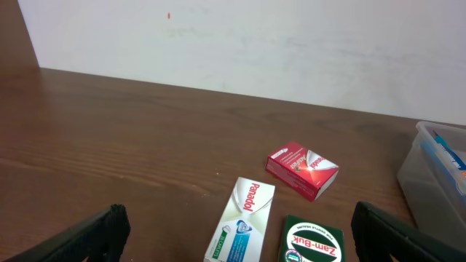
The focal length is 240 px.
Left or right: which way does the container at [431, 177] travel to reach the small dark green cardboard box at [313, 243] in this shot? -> Left.
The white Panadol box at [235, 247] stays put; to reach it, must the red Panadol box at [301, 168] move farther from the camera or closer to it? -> Closer.
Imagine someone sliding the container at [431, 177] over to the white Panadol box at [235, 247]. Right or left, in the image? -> Left.
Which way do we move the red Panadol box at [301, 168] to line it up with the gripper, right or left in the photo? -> Left.
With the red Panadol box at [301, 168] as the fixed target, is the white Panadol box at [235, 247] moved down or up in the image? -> Up.
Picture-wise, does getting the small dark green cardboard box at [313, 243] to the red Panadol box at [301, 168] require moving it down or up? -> Up.
